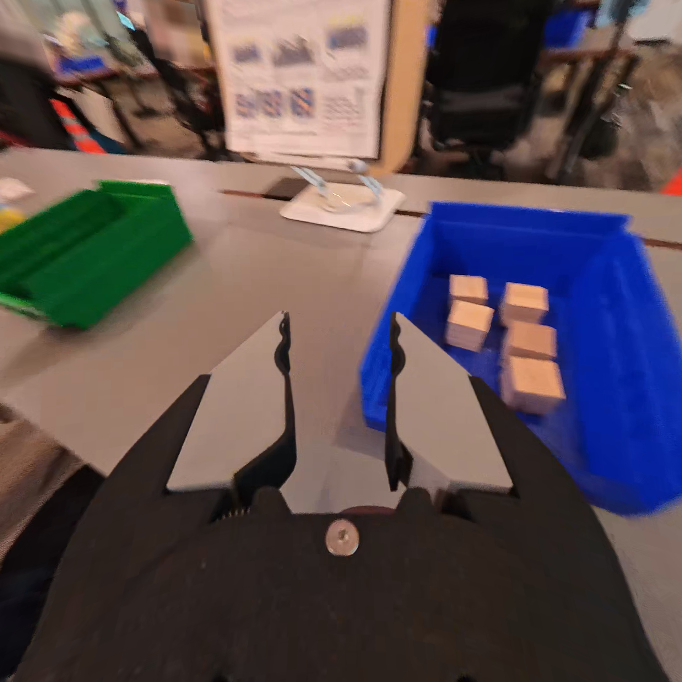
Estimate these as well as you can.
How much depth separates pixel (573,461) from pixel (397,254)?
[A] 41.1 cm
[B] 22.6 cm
B
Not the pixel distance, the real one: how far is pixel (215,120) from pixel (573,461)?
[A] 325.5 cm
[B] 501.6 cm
A
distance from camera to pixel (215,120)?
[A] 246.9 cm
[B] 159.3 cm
A
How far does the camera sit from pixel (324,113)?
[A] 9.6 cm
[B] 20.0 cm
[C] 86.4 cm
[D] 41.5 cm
D
